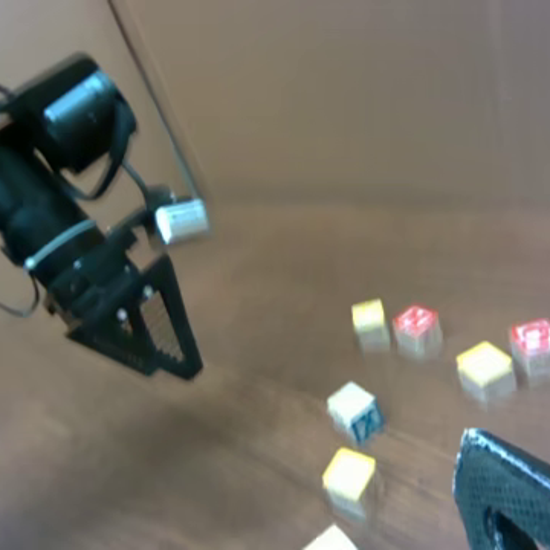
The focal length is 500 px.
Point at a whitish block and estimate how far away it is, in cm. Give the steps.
Location: (352, 404)
Edge pixels: (338, 390), (373, 434)
Size in the image = √((373 − 338)² + (434 − 390)²) = 56 px
Physical size ≈ 4.4 cm
Depth = focal length × physical size / size in the image = 500 × 4.4 / 56 = 39.3 cm
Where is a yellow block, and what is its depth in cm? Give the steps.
Location: (485, 361)
Edge pixels: (464, 374), (505, 353)
Size in the image = √((505 − 464)² + (374 − 353)²) = 46 px
Physical size ≈ 3.7 cm
Depth = focal length × physical size / size in the image = 500 × 3.7 / 46 = 40.2 cm
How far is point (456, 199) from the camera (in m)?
0.662
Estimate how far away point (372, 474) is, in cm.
35.0
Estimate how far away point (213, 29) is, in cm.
83.2
